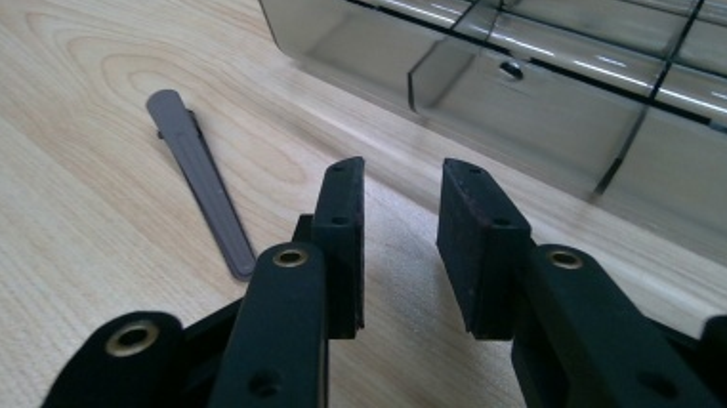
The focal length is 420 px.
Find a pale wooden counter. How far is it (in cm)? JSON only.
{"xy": [60, 216], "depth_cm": 14.0}
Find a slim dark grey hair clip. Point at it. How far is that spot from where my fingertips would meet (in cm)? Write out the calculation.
Where the fingertips would meet: at (402, 203), depth ~ 11.2 cm
Slim dark grey hair clip: at (199, 180), depth ~ 13.6 cm
Ahead = object depth - fingertip depth = 13.6 - 11.2 = 2.4 cm
Right of the fingertips ~ -6.5 cm
Down from the fingertips ~ -0.6 cm
Distance = sqrt(ahead**2 + right**2 + down**2) = sqrt(2.4**2 + (-6.5)**2 + (-0.6)**2) = 7.0 cm
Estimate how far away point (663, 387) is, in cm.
4.6
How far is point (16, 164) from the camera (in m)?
0.156
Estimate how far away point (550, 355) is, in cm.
6.3
